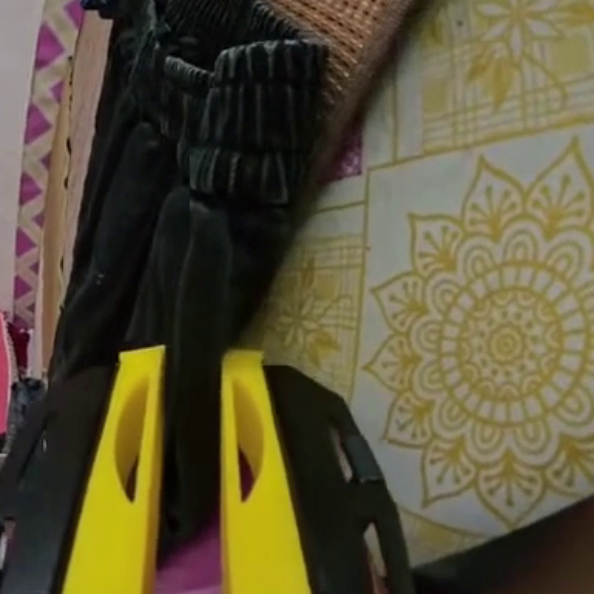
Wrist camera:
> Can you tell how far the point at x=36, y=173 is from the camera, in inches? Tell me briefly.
From the lens, the point at x=36, y=173 is about 111.2 in away.
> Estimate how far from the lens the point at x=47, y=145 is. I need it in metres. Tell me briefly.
The estimated depth of the point at x=47, y=145 from the camera is 2.702 m.
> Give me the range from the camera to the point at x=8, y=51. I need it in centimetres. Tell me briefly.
The depth of the point at x=8, y=51 is 211.4 cm.
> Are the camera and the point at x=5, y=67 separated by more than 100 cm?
Yes.
